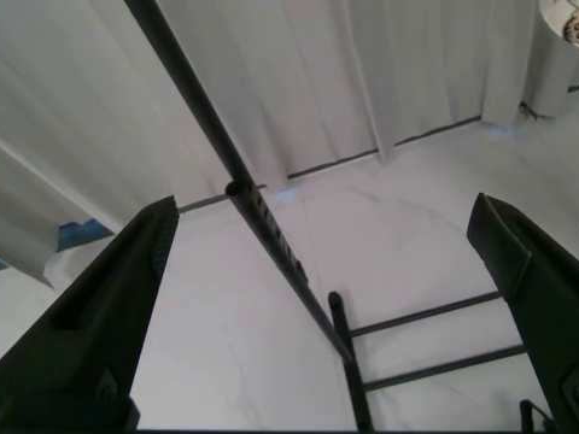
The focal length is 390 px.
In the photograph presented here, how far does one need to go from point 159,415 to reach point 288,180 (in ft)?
2.763

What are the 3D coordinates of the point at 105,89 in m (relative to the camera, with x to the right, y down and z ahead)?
(-0.507, -0.351, 1.078)

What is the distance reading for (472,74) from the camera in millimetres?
1219

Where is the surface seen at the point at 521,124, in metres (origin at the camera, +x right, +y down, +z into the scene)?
(0.765, -0.304, 1.273)

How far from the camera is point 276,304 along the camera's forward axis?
116.2 cm

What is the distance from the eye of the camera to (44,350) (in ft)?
0.408

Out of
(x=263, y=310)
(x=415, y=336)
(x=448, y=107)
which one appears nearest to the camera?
(x=415, y=336)

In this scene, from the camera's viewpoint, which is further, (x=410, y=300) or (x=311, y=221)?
(x=311, y=221)

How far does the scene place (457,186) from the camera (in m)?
1.212

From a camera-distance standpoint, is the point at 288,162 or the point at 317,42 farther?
the point at 288,162

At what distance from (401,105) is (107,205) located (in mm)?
1033

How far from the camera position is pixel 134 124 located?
1.195 meters

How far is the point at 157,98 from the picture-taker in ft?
3.636

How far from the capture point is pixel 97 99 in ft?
3.598

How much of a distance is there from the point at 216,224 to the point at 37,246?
657 mm

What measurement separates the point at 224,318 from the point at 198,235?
0.349m

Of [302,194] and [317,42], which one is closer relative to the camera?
[317,42]

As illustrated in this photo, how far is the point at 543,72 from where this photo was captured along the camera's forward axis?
1148 millimetres

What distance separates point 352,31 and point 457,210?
59.5 centimetres

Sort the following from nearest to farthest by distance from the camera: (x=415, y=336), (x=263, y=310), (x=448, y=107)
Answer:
(x=415, y=336) < (x=263, y=310) < (x=448, y=107)

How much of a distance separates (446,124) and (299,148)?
0.514 metres

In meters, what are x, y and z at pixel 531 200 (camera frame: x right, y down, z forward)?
(0.698, -0.047, 1.114)

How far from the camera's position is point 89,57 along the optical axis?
3.257 ft
